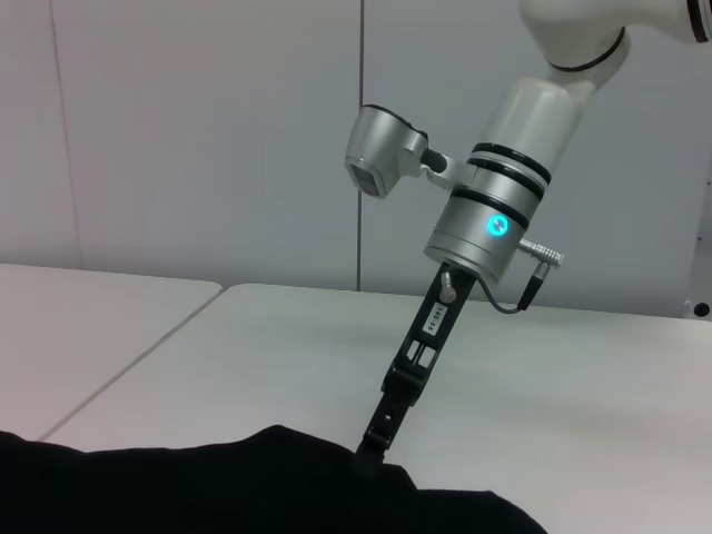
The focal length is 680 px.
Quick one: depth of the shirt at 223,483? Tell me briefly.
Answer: 44.8 centimeters from the camera.
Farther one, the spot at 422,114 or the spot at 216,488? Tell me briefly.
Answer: My answer is the spot at 422,114.
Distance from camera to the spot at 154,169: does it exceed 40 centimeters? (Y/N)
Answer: Y
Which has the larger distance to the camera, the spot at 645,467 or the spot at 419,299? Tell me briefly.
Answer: I think the spot at 419,299.
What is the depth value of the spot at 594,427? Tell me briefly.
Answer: Roughly 54.0 centimeters from the viewpoint.
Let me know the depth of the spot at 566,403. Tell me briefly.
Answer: 57.7 centimeters.
